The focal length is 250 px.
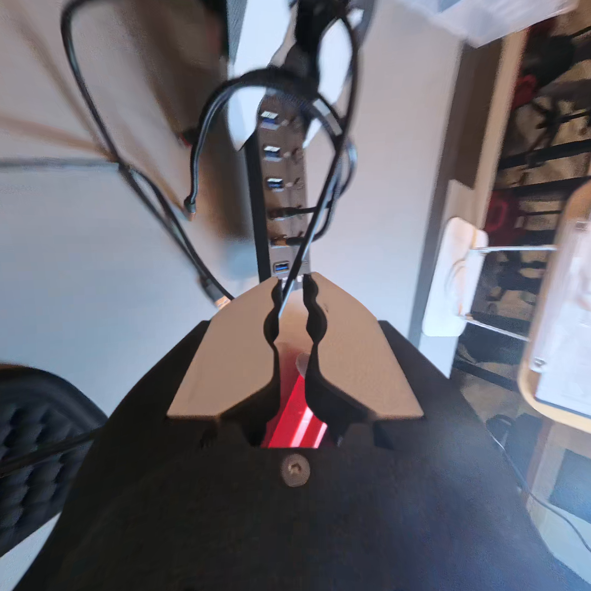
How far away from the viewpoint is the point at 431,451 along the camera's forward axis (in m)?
0.056

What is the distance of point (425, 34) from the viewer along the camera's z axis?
334 millimetres

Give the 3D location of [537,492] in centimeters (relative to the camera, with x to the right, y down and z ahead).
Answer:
(134.9, 110.0, 138.3)

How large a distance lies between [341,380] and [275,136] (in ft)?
0.617

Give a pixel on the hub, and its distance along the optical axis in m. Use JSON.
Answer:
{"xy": [281, 191], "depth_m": 0.200}

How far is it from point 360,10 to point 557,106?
106.41 inches

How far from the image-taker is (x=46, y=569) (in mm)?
41

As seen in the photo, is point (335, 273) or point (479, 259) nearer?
point (335, 273)

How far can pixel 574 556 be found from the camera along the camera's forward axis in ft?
7.701

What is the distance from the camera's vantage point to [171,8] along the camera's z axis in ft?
0.623

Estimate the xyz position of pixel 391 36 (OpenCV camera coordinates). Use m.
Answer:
(0.117, -0.317, 0.304)

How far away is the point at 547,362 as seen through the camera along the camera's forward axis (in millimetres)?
344

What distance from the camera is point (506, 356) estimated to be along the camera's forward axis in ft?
5.800

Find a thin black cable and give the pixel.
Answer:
[315,223]

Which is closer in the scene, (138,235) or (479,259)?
(138,235)

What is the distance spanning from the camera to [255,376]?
0.073m

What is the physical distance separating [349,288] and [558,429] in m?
1.796

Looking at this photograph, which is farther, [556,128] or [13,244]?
[556,128]

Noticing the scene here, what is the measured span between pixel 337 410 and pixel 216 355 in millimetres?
41
